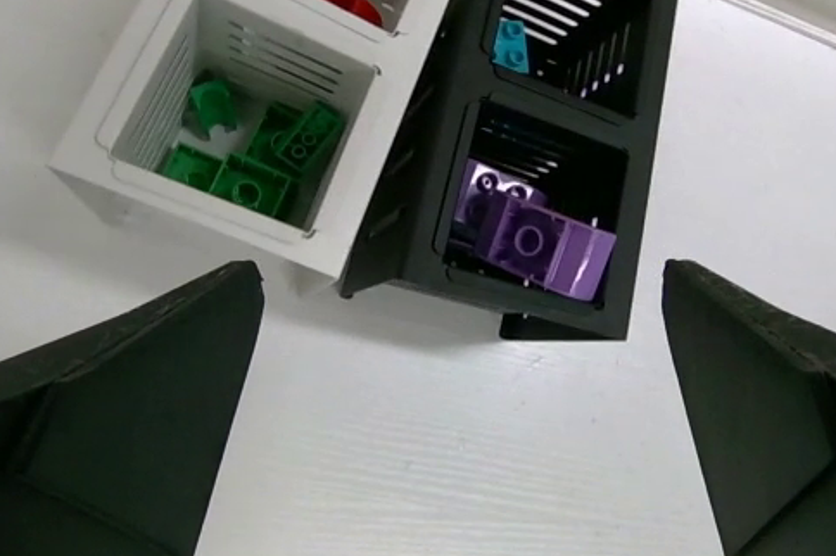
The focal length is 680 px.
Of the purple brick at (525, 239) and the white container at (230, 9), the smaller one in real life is the purple brick.
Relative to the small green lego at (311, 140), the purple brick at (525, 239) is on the right in the image.
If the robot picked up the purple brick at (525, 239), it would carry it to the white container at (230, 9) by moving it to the left in the frame.
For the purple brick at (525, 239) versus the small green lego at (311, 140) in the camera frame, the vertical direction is down.
